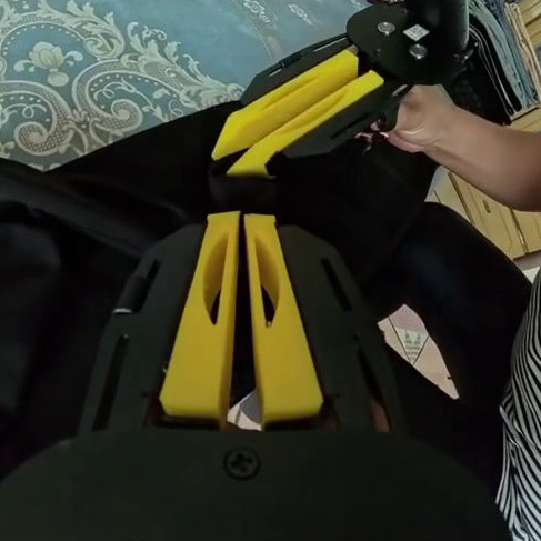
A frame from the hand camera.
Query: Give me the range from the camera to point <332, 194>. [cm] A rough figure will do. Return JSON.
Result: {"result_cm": 31}
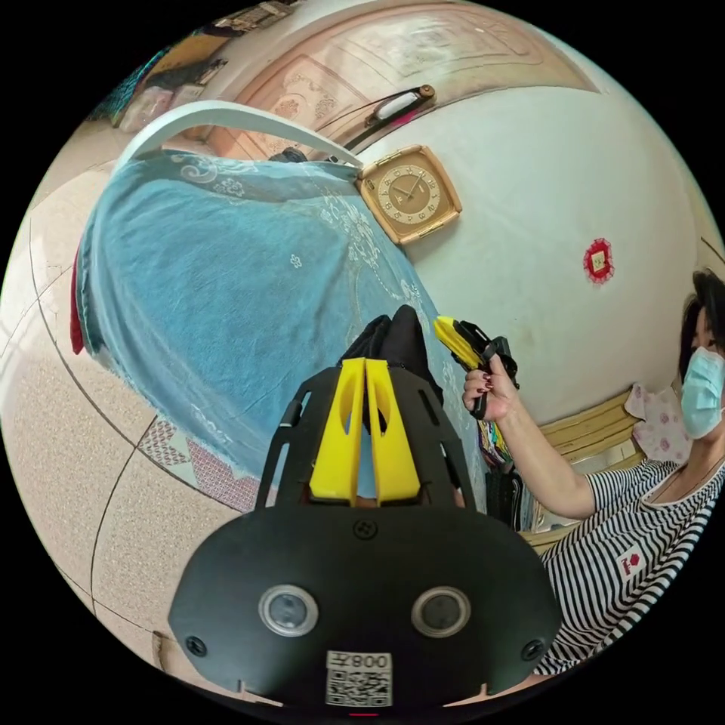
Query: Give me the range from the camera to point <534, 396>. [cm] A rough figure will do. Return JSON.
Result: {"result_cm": 142}
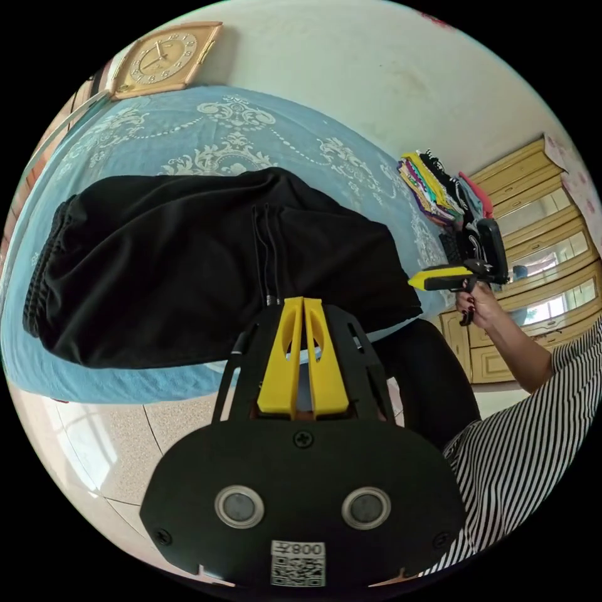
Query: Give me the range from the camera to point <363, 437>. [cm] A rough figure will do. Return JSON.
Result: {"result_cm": 5}
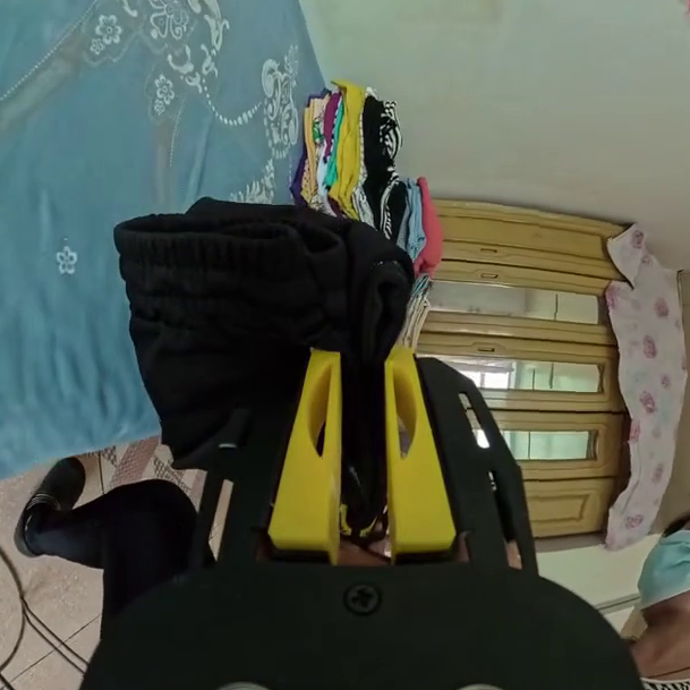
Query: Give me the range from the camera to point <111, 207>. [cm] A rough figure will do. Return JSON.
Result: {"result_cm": 24}
